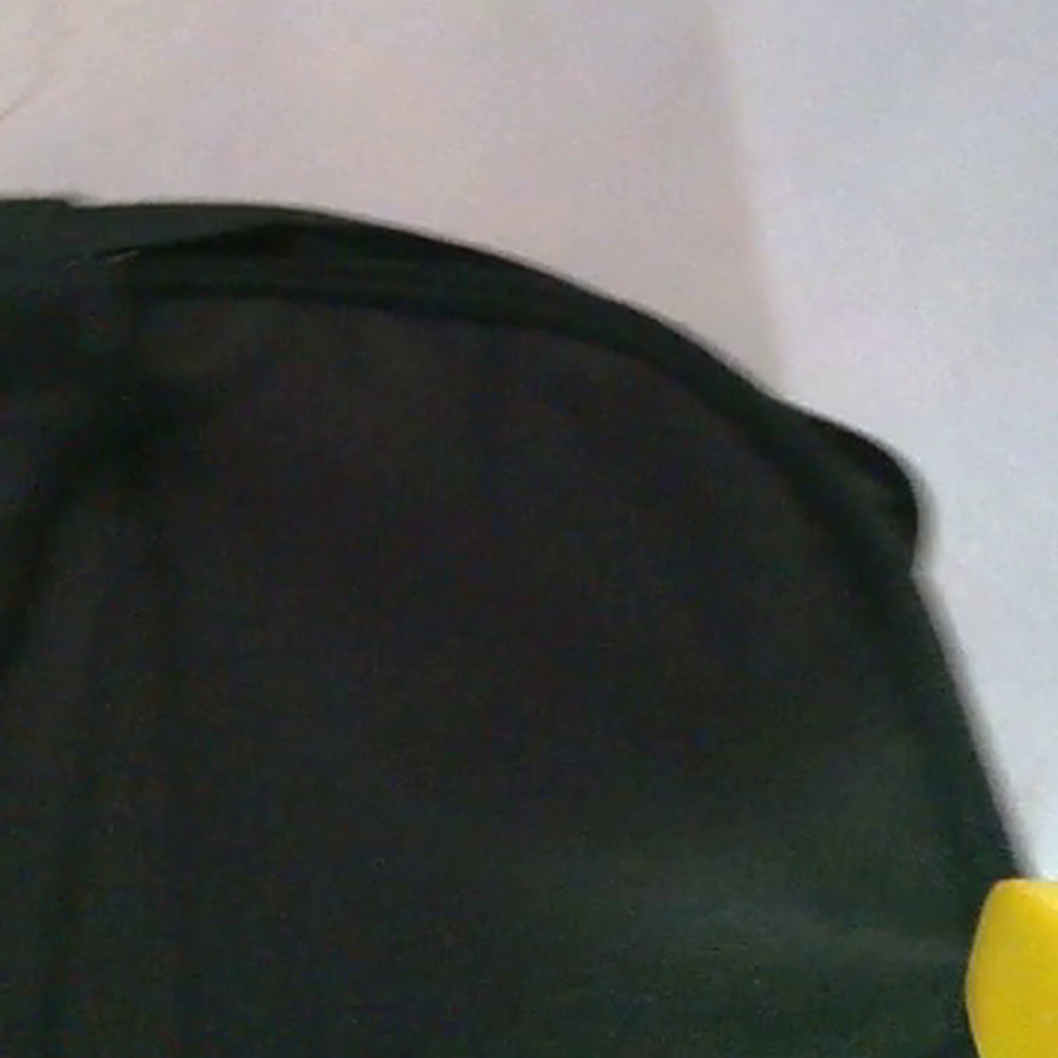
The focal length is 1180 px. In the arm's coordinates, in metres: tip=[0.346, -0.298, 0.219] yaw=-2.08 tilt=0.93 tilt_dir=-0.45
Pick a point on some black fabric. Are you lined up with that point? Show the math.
Black fabric: pixel (421, 782)
Going straight down, the gripper lands at: (500, 1031)
Gap right in the picture: about -0.013 m
Gap up in the picture: about 0.044 m
Picture right, in the arm's axes = (cos(yaw), sin(yaw)) = (cos(-2.08), sin(-2.08)) = (-0.487, -0.873)
Picture up, in the arm's axes = (-sin(yaw), cos(yaw)) = (0.873, -0.487)
Move = gap right * picture right + gap up * picture up = -0.013 * (-0.487, -0.873) + 0.044 * (0.873, -0.487) = (0.045, -0.010) m
Target = tip + move = (0.346, -0.298) + (0.045, -0.010) = (0.391, -0.308) m
Length of the move = sqrt(0.045^2 + (-0.010)^2) = 0.046 m
Lined up (within 0.02 m)? 0.046 >= 0.02, so no
